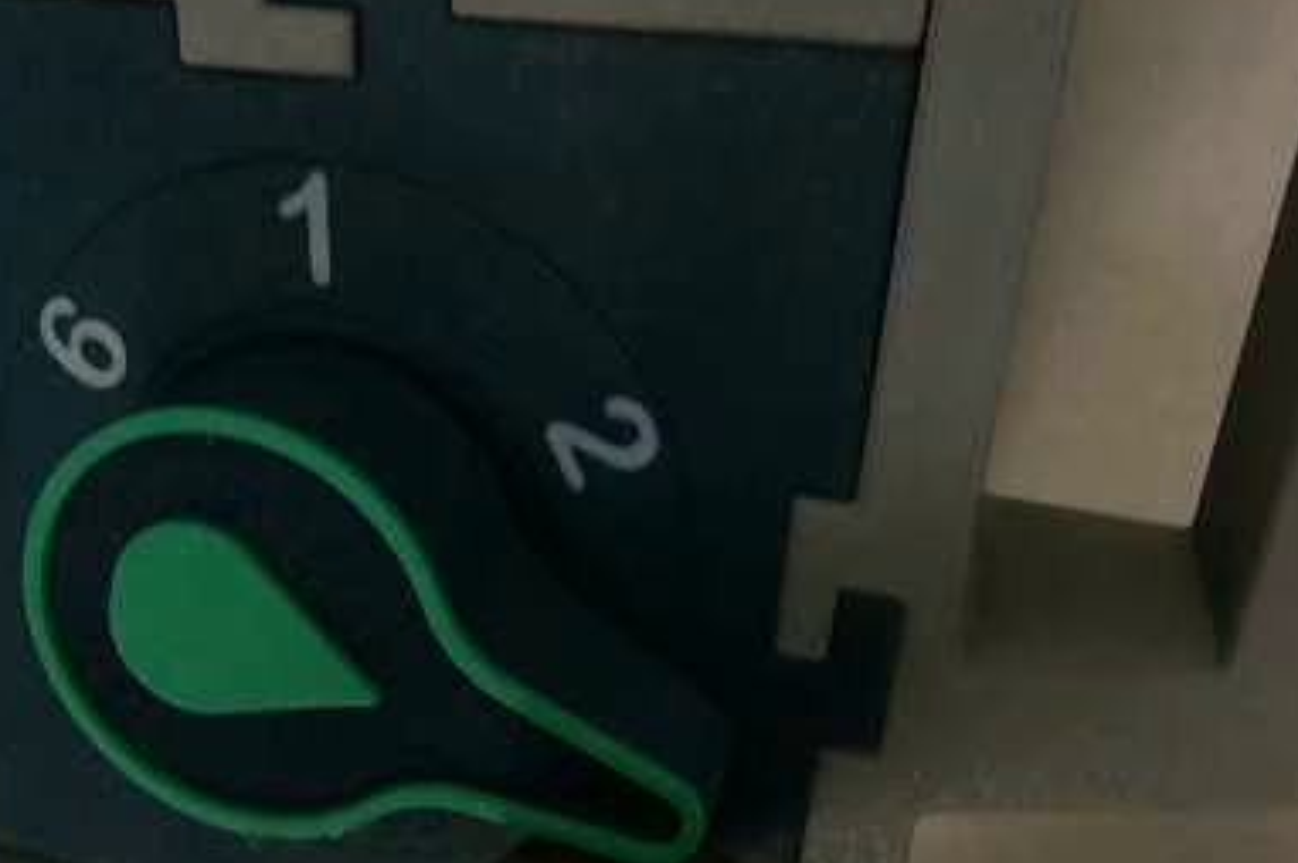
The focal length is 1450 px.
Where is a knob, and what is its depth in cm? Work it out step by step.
Pixel: (249, 626)
Endpoints: (191, 814), (520, 530)
Size in pixels = √((520 - 191)² + (814 - 530)²) = 435 px
Real size ≈ 4.1 cm
Depth = focal length × real size / size in pixels = 1450 × 4.1 / 435 = 13.7 cm
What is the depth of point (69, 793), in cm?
17.2
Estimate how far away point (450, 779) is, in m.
0.13
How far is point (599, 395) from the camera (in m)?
0.13
